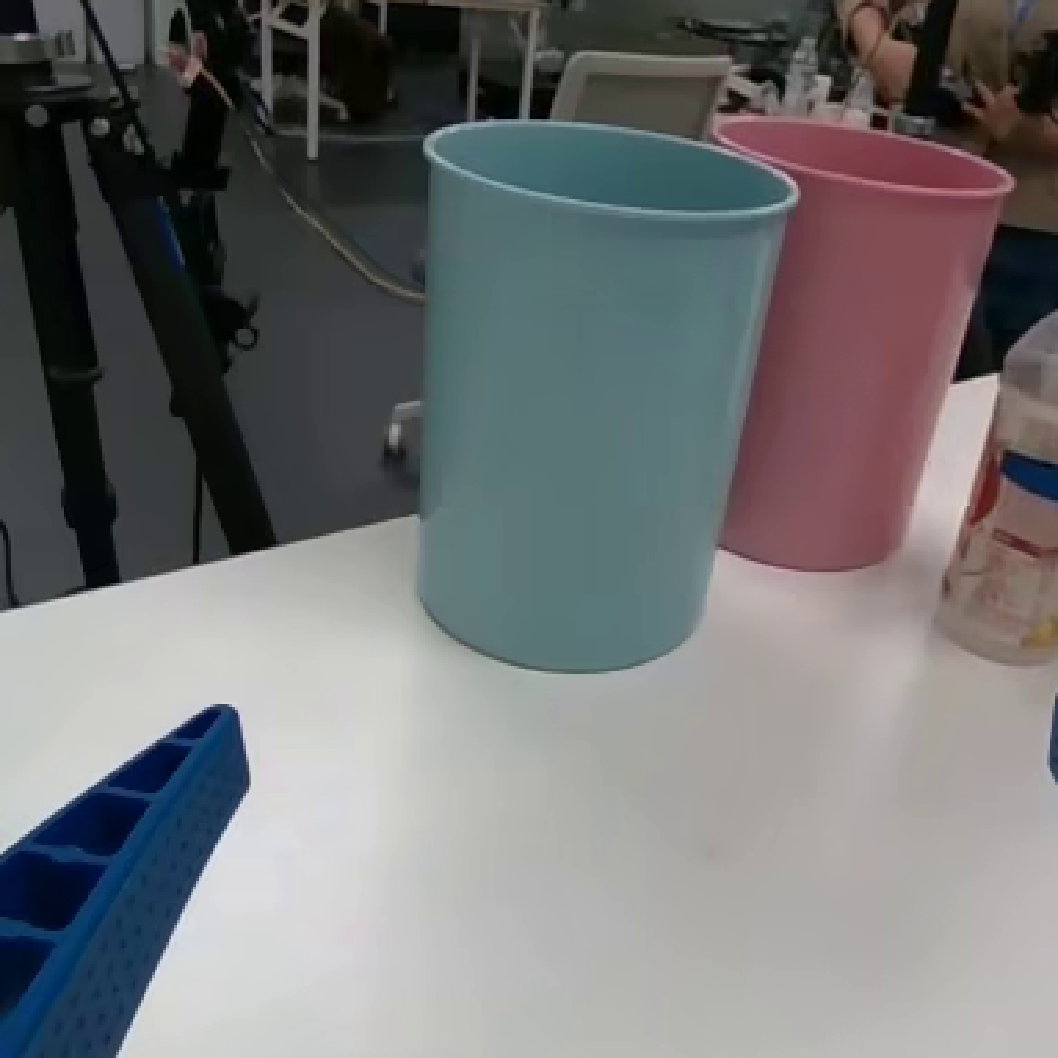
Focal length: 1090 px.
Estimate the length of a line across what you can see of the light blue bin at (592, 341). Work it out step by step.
True span ≈ 25.2 cm
Edges: (603, 670), (611, 129)
Apparent span = √((611 - 603)² + (670 - 129)²) = 541 px
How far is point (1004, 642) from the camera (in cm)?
52.3
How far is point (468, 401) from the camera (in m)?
0.422
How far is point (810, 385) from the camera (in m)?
0.534
